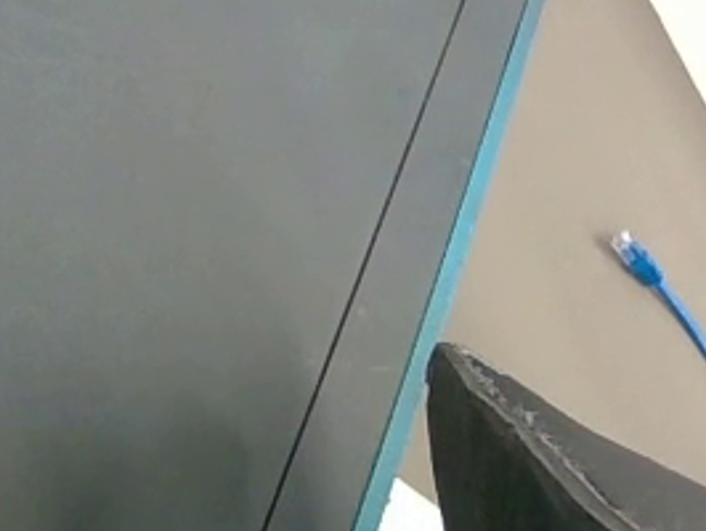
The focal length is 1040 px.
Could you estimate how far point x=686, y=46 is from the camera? 90.5 centimetres.
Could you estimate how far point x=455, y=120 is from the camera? 22.5 centimetres.
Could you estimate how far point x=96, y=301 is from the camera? 16.4 centimetres.
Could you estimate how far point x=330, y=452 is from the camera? 18.1 centimetres.
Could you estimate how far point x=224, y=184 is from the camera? 18.6 centimetres.
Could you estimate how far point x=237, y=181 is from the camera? 18.7 centimetres.
